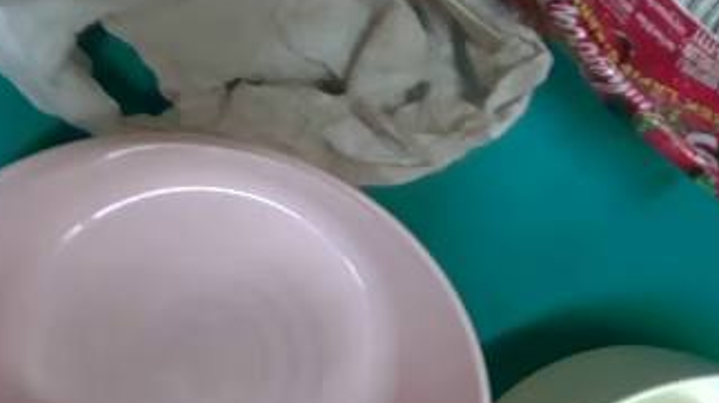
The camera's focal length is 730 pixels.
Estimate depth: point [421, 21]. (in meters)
0.142 m
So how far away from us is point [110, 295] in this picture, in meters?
0.163 m
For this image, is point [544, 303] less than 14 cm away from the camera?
no
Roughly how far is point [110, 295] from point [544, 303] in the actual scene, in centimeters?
10.9 cm
